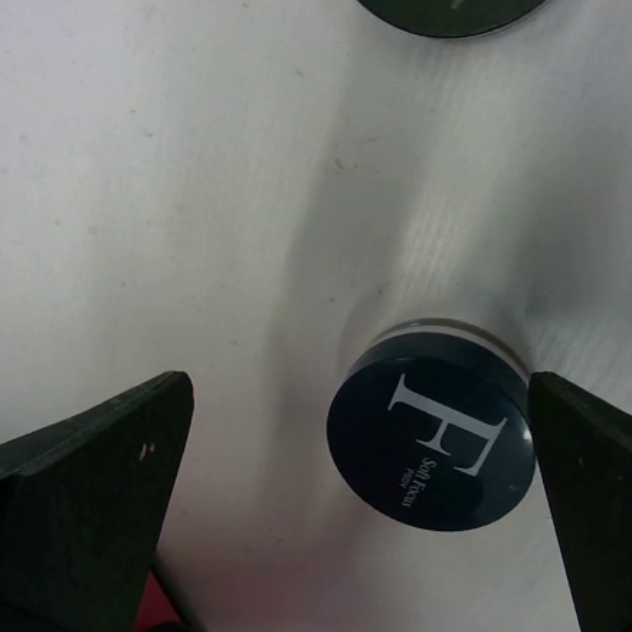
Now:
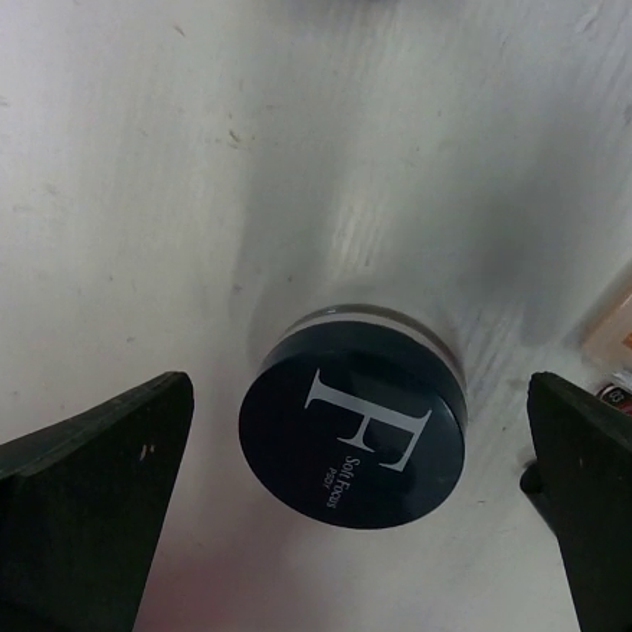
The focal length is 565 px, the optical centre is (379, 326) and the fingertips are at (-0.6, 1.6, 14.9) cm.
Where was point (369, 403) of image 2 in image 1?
[448, 408]
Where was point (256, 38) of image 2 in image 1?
[365, 80]
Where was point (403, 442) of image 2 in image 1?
[478, 448]
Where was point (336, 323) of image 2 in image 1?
[420, 333]
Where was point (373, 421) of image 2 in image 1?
[451, 425]
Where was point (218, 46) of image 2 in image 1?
[331, 87]
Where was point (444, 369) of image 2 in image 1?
[519, 382]
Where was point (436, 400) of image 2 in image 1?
[512, 410]
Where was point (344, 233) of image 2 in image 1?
[432, 253]
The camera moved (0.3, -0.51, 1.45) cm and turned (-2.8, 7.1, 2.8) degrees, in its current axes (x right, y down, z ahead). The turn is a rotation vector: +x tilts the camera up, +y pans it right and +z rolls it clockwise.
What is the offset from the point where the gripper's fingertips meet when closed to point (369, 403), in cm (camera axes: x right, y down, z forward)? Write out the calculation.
Same point in image 1: (448, 408)
Lens distortion: small
With the camera's turn undone = (448, 408) rotated by (2.8, -7.1, -2.8) degrees = (381, 378)
Parallax in y = 378 - 403 = -25 px
Pixels from centre = 378 - 326 = 52 px
Depth = (focal length · move down - pixels from centre · move ahead) / parallax = (565 · (-0.51) - 52 · 1.45) / (-25) = (-288.15 - 75.4) / (-25) = -363.55 / (-25) = 14.5 cm
Right of the camera = (x - centre x) · depth / focal length = (369 - 379) · 14.5 / 565 = -0.3 cm
Down from the camera = (y - centre y) · depth / focal length = (403 - 326) · 14.5 / 565 = 2.0 cm
Offset = (right, down, depth) - fingertips = (-0.3, 2.0, 14.5) - (-0.6, 1.6, 14.9) = (0.3, 0.4, -0.4) cm
Would closing now pinch that exact spot? yes
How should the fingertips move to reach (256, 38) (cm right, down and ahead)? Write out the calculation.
Same point in image 1: (365, 80)
Lens distortion: small
With the camera's turn undone = (365, 80) rotated by (2.8, -7.1, -2.8) degrees = (280, 46)
Parallax in x = 280 - 256 = 24 px
Pixels from centre = 280 - 379 = -99 px
Depth = (focal length · move right - pixels from centre · move ahead) / parallax = (565 · 0.3 - (-99) · 1.45) / 24 = (169.5 - (-143.55)) / 24 = 313.05 / 24 = 13.0 cm
Right of the camera = (x - centre x) · depth / focal length = (256 - 379) · 13.0 / 565 = -2.8 cm
Down from the camera = (y - centre y) · depth / focal length = (38 - 326) · 13.0 / 565 = -6.6 cm
Offset = (right, down, depth) - fingertips = (-2.8, -6.6, 13.0) - (-0.6, 1.6, 14.9) = (-2.2, -8.2, -1.9) cm
Would closing now pinch that exact spot? no
